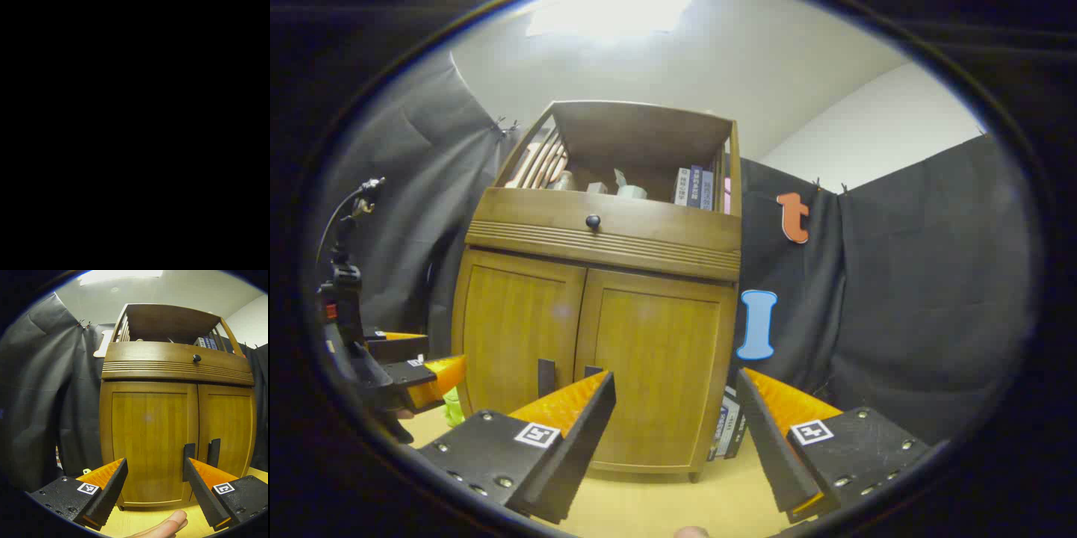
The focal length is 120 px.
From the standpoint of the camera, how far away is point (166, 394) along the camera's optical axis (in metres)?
0.309

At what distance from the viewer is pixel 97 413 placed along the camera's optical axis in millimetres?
712

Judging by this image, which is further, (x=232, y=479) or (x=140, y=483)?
(x=140, y=483)

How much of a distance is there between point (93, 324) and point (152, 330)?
581mm

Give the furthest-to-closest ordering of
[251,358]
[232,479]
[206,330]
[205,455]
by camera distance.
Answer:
[251,358], [206,330], [205,455], [232,479]

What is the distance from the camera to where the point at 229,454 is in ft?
0.873

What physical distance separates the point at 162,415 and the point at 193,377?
6.10 inches

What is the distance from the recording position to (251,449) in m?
0.251

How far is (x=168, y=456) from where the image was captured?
11.28 inches

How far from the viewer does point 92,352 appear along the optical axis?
754 millimetres

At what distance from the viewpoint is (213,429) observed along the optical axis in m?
0.285

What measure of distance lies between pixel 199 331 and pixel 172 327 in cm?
18.9

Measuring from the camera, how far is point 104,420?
0.302 metres

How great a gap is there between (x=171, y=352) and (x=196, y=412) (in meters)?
0.220

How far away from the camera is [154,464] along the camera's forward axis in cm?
28.6

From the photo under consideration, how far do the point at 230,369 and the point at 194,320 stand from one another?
46.8 centimetres

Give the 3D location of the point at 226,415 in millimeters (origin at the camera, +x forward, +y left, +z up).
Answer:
(284, -281, -38)

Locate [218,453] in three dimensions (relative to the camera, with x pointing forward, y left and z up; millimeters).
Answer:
(250, -235, -167)

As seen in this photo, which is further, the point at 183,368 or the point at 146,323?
the point at 146,323

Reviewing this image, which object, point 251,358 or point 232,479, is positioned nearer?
point 232,479

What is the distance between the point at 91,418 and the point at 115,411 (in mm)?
463

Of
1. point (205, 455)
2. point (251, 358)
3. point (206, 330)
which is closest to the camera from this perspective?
point (205, 455)

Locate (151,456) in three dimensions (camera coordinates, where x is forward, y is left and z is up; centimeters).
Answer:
(28.9, -4.1, -15.9)
